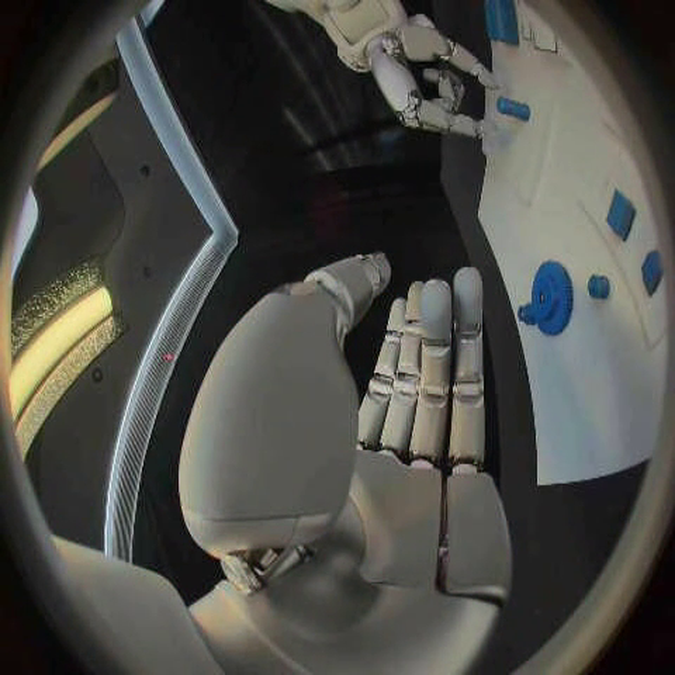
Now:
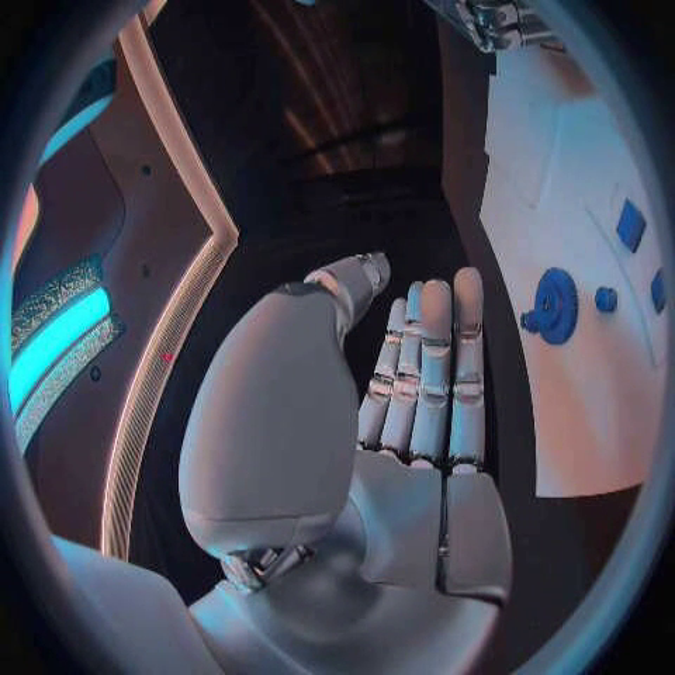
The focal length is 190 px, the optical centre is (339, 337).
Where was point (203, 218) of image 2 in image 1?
[203, 218]
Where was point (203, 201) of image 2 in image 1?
[202, 201]
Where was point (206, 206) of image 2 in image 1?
[205, 205]
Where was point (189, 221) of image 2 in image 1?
[188, 221]
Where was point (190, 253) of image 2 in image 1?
[190, 253]
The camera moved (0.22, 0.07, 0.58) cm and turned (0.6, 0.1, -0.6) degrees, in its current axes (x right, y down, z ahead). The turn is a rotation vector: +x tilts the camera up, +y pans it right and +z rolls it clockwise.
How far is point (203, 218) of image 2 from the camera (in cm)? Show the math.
Match in image 1: (203, 218)
Lens distortion: too large to triangulate
Estimated depth ≈ 142.2 cm
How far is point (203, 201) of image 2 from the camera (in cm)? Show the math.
Match in image 1: (202, 201)
Lens distortion: too large to triangulate
Estimated depth ≈ 139.1 cm
